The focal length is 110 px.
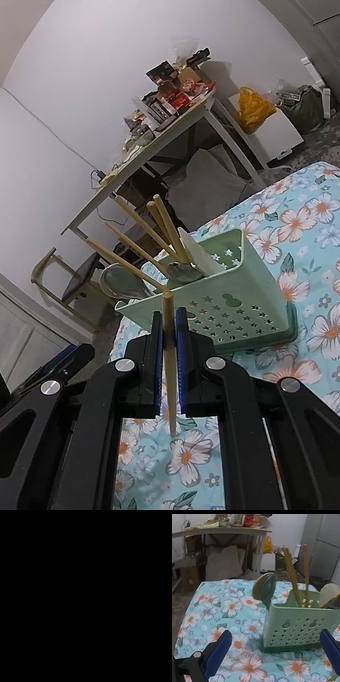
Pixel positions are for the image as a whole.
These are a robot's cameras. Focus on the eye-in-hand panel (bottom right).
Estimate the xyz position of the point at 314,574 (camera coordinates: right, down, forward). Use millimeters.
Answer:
(1071, -452, 1860)

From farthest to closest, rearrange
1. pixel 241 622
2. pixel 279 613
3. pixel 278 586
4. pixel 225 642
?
pixel 278 586, pixel 241 622, pixel 279 613, pixel 225 642

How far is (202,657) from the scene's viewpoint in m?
0.07

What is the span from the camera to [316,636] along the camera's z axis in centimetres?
23.5

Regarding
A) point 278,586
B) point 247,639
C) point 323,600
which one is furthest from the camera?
point 278,586

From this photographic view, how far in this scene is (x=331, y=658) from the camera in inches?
2.73

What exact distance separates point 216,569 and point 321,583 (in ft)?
4.73

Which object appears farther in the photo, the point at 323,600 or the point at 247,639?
the point at 247,639

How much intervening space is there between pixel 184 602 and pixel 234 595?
1000 millimetres

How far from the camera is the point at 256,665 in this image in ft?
0.70

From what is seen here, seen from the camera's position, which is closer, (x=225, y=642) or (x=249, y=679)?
(x=225, y=642)

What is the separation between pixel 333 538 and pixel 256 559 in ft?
4.59

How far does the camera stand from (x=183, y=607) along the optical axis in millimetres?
1021

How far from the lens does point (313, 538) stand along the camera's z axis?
5.235 feet

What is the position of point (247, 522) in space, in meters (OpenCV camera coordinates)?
(-0.140, -0.910, 1.151)

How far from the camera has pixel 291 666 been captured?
21.1cm

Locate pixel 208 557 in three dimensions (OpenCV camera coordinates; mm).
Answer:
(-595, -478, 1231)

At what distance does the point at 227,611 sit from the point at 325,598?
269 millimetres

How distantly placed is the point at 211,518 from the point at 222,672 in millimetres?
2043

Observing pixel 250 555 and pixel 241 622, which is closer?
pixel 241 622

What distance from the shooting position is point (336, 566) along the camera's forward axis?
183.4 cm

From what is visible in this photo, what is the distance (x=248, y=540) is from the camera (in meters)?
1.59

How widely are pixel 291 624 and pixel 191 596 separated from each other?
128.8cm
